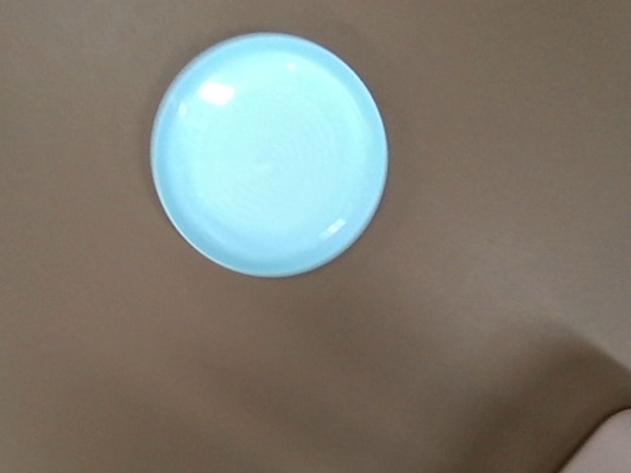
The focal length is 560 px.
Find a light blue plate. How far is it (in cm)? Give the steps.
Location: (271, 150)
Endpoints: (184, 69), (354, 239)
Size in the image = √((354 - 184)² + (239 - 69)²) = 240 px
Actual size ≈ 18.8 cm
Depth = focal length · actual size / size in the image = 560 · 18.8 / 240 = 43.9 cm
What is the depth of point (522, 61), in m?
0.454
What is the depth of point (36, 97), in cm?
43.4
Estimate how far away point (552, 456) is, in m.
0.551
